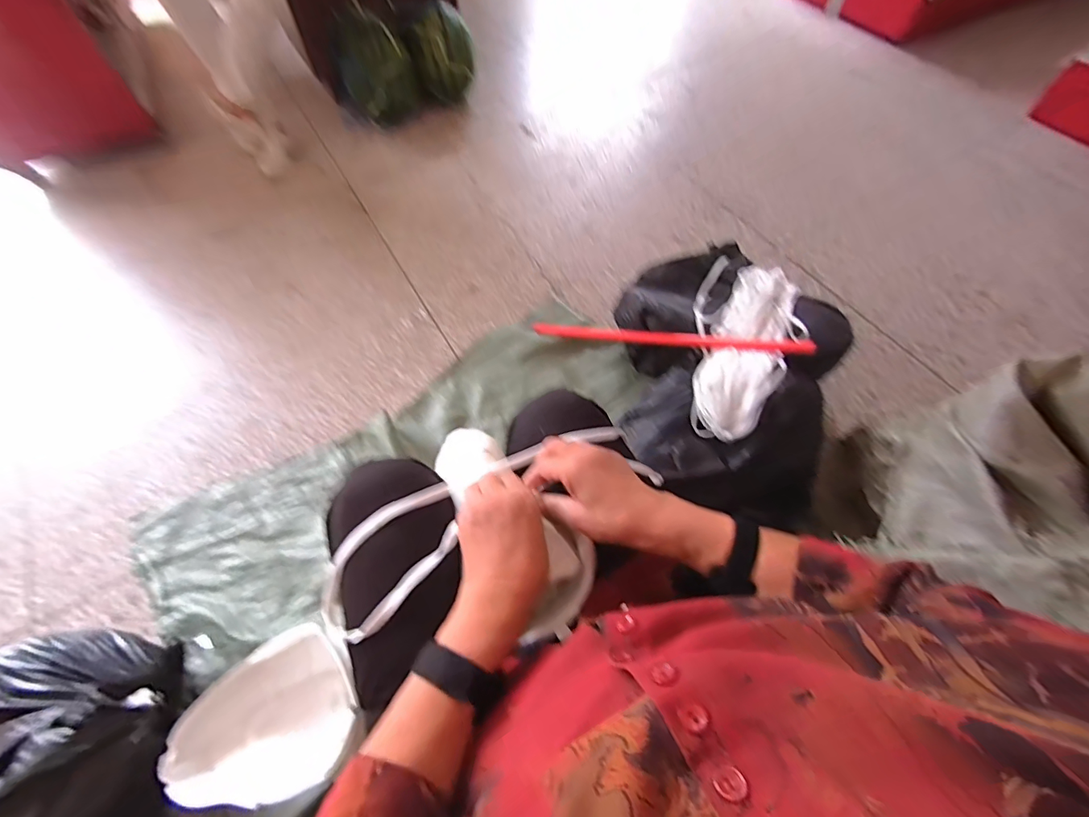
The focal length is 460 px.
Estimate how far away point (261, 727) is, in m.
0.524
